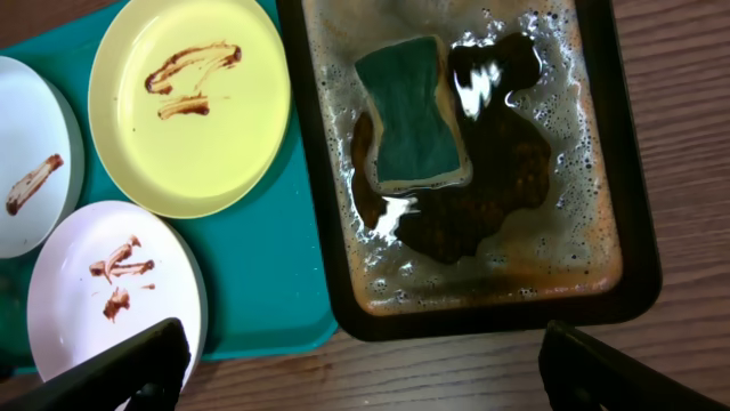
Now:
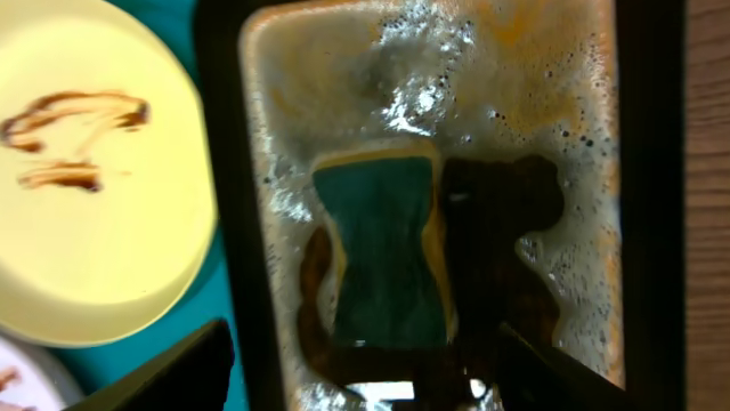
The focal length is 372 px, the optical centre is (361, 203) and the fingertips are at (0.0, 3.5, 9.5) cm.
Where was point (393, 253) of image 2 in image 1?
[415, 109]
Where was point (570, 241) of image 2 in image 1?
[551, 92]
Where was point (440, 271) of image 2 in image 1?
[452, 125]
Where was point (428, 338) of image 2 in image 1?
[446, 168]
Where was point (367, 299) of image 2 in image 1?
[399, 143]
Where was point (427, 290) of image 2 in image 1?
[442, 133]
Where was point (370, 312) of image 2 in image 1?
[402, 154]
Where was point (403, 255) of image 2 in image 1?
[422, 109]
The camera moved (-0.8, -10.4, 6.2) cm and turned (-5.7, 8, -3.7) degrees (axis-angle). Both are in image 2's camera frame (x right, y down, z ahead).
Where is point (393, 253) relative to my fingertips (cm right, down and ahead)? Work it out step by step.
Same point in image 1: (415, 109)
Lens distortion: small
Without the rotation = (415, 109) rotated by (5.7, -8, 3.7) degrees = (371, 72)
Parallax in y = 72 − 253 = -181 px
Pixels from centre = 72 − 203 = -131 px
Depth = (focal length × move down − pixels from centre × move ahead) ÷ parallax = (372 × (-10.4) − (-131) × 6.2) ÷ (-181) = (-3868.8 − (-812.2)) ÷ (-181) = -3056.6 ÷ (-181) = 16.9 cm
Right of the camera = (x − centre x) × depth ÷ focal length = (393 − 361) × 16.9 ÷ 372 = 1.5 cm
Down from the camera = (y − centre y) × depth ÷ focal length = (253 − 203) × 16.9 ÷ 372 = 2.3 cm
From the fingertips = (right, down, depth) − fingertips = (1.5, 2.3, 16.9) − (0.0, 3.5, 9.5) = (1.5, -1.2, 7.4) cm
Would closing now pinch that exact spot? no
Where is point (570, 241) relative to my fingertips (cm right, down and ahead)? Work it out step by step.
Same point in image 1: (551, 92)
Lens distortion: small
Without the rotation = (551, 92) rotated by (5.7, -8, 3.7) degrees = (502, 69)
Parallax in y = 69 − 241 = -172 px
Pixels from centre = 69 − 203 = -134 px
Depth = (focal length × move down − pixels from centre × move ahead) ÷ parallax = (372 × (-10.4) − (-134) × 6.2) ÷ (-172) = (-3868.8 − (-830.8)) ÷ (-172) = -3038 ÷ (-172) = 17.7 cm
Right of the camera ≈ 10.1 cm
Down from the camera ≈ 1.8 cm
From the fingertips = (right, down, depth) − fingertips = (10.1, 1.8, 17.7) − (0.0, 3.5, 9.5) = (10.1, -1.7, 8.2) cm
Would closing now pinch that exact spot? no
